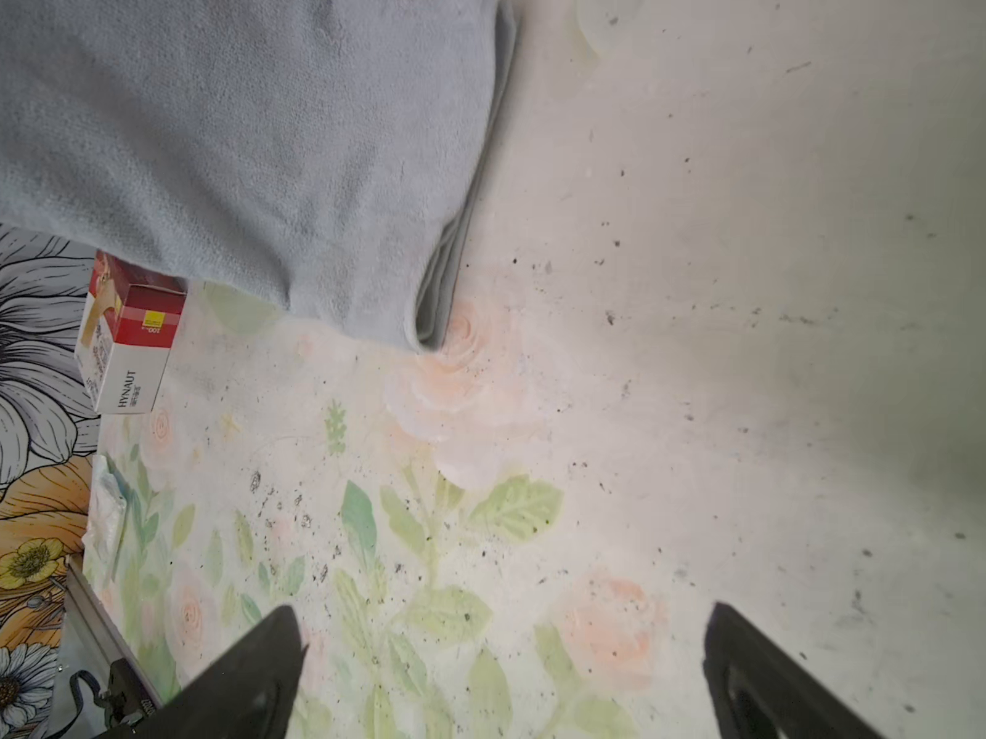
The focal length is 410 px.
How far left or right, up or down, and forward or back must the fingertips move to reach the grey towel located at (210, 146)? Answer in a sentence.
For the jaws to reach the grey towel located at (210, 146), they need to travel 16.3 cm left, 9.8 cm up and 21.1 cm forward.

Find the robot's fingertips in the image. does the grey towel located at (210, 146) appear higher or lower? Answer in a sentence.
The grey towel located at (210, 146) is higher in the image.

